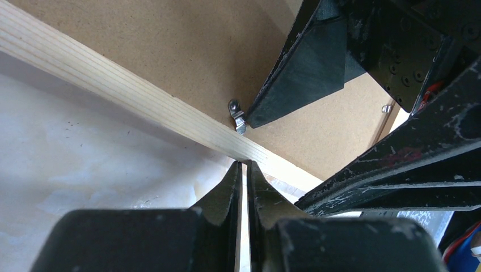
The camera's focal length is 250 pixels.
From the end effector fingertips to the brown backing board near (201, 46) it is 2.9 in.
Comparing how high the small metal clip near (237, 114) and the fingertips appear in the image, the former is higher.
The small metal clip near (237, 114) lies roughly 1.3 in from the fingertips.
